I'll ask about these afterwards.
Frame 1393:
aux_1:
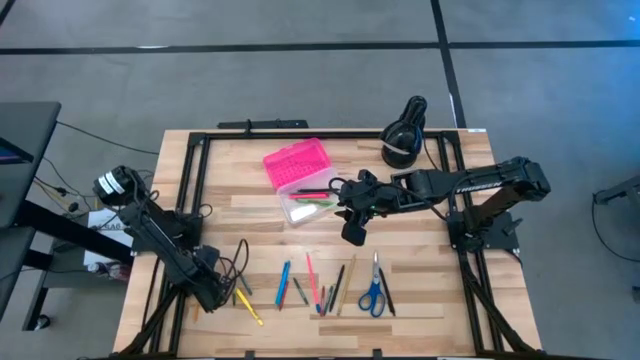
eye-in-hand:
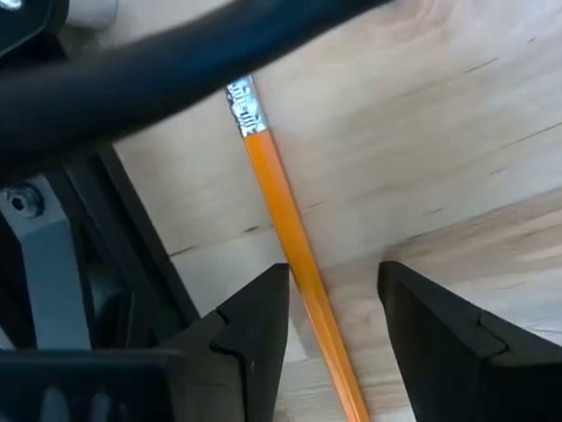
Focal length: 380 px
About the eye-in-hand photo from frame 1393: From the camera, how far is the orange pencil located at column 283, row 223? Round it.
It's about 10 cm away.

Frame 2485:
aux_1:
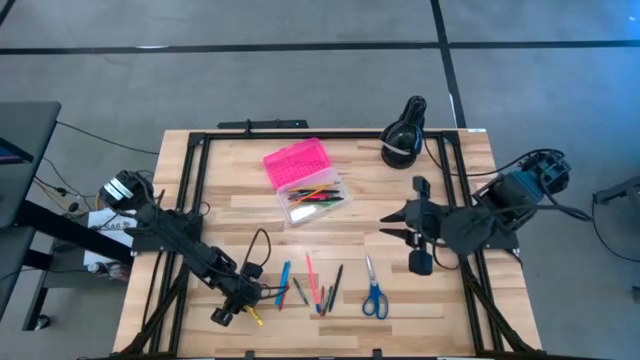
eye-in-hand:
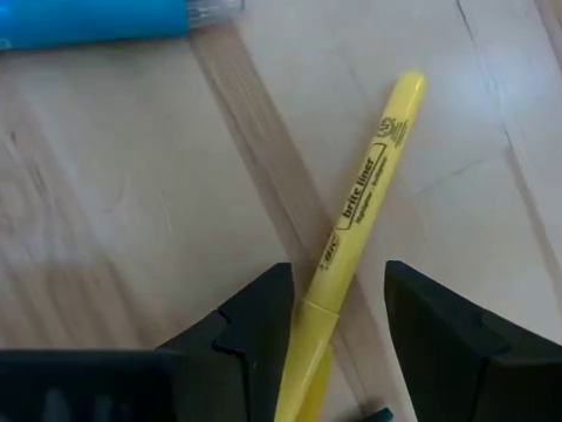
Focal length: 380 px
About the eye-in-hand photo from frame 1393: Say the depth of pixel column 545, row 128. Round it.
Somewhere near 8 cm.

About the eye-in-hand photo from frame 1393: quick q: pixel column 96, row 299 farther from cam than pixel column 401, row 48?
yep

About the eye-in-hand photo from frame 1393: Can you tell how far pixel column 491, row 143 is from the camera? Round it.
About 9 cm.

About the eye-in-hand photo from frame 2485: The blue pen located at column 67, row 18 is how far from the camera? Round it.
Looks like 9 cm.

